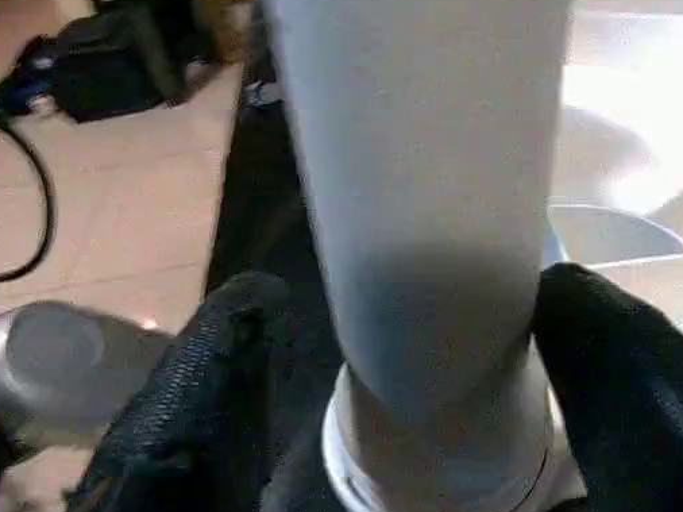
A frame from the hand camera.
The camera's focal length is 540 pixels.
The z-distance from the camera to the spot at pixel x=219, y=277 is 25.3cm.
The z-distance from the camera to the spot at pixel x=440, y=130 is 5.4cm.
The z-distance from the camera to the spot at pixel x=150, y=478 is 5.3cm.
